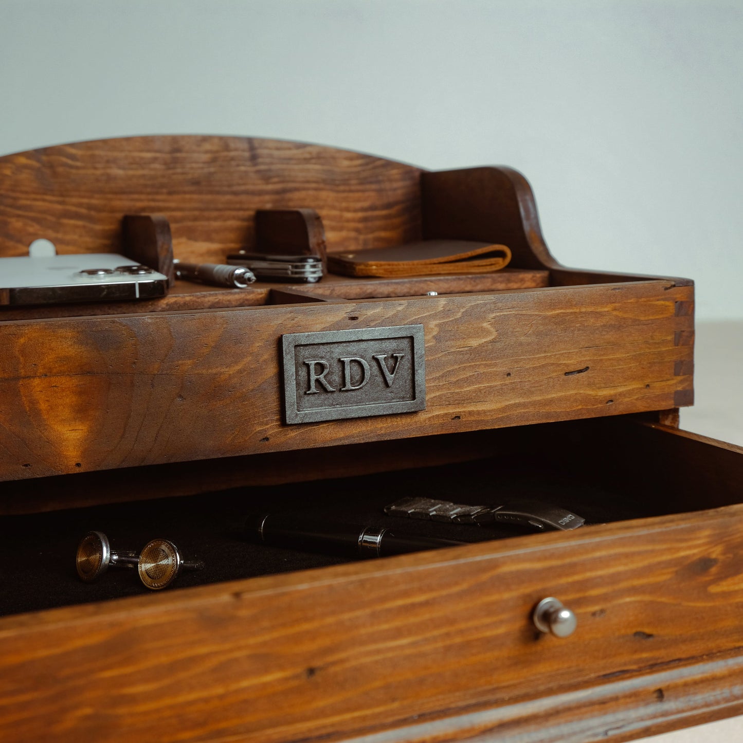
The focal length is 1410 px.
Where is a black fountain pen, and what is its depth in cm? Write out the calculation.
Position in the image: (336, 537)
Edge pixels: (247, 528), (463, 544)
Apparent size = √((463 - 247)² + (544 - 528)²) = 217 px
Real size ≈ 9.3 cm
Distance from the camera = focal length · real size / apparent size = 1410 · 9.3 / 217 = 60.4 cm
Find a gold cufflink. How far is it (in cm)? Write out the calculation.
Position in the image: (162, 564)
Edge pixels: (137, 567), (202, 562)
Apparent size = √((202 - 137)² + (567 - 562)²) = 65 px
Real size ≈ 2.7 cm
Distance from the camera = focal length · real size / apparent size = 1410 · 2.7 / 65 = 58.6 cm
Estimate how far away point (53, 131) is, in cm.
95.6
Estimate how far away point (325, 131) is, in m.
1.051
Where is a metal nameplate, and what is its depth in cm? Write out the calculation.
Position in the image: (353, 374)
Edge pixels: (285, 381), (424, 365)
Apparent size = √((424 - 285)² + (381 - 365)²) = 140 px
Real size ≈ 5.8 cm
Distance from the camera = focal length · real size / apparent size = 1410 · 5.8 / 140 = 58.4 cm
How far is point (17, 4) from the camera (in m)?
0.922
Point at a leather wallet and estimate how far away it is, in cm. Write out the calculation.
Position in the image: (421, 259)
Edge pixels: (327, 264), (510, 255)
Apparent size = √((510 - 327)² + (264 - 255)²) = 183 px
Real size ≈ 9.7 cm
Distance from the camera = focal length · real size / apparent size = 1410 · 9.7 / 183 = 74.7 cm
